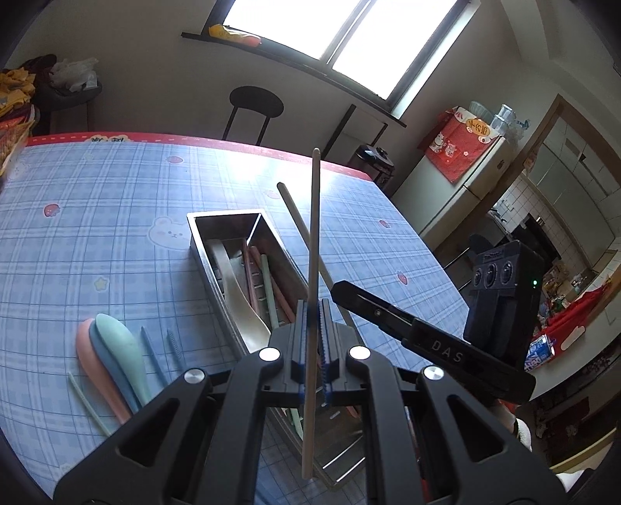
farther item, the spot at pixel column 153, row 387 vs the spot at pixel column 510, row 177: spot at pixel column 510, row 177
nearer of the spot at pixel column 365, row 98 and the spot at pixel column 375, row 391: spot at pixel column 375, row 391
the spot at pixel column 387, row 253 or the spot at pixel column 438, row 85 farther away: spot at pixel column 438, row 85
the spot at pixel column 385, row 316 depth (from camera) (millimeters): 149
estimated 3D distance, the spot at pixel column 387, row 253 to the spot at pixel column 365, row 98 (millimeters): 1265
